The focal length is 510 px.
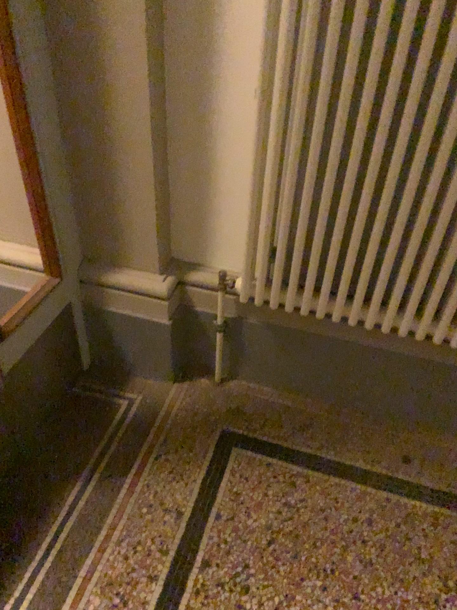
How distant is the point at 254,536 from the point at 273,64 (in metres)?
1.20

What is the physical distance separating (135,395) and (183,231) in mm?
613

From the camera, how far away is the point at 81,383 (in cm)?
180

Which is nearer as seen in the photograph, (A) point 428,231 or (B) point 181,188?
(A) point 428,231

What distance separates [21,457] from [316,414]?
37.3 inches

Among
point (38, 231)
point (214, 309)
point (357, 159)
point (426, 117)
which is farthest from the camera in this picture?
point (214, 309)

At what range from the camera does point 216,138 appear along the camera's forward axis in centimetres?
136

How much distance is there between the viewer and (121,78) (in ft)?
4.04

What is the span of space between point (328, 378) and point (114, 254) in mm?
806

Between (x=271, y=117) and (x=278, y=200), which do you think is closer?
(x=271, y=117)

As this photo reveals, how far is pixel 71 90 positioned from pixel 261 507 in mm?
1245

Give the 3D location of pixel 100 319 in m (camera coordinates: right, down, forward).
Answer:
(-0.43, 0.07, 1.70)

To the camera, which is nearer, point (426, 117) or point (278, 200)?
point (426, 117)

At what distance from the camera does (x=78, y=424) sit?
1656mm

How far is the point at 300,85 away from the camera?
1107mm

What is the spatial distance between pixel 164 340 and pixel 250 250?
17.8 inches

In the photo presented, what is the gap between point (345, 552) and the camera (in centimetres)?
137

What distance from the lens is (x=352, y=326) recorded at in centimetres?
148

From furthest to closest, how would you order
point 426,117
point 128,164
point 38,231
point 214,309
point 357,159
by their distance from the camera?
point 214,309, point 38,231, point 128,164, point 357,159, point 426,117

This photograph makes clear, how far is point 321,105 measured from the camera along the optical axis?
3.61 ft

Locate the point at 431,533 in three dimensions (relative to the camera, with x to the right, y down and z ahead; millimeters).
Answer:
(574, 663, 1427)

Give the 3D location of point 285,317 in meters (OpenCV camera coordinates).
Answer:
(0.18, 0.06, 1.55)

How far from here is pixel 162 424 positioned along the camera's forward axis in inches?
66.0
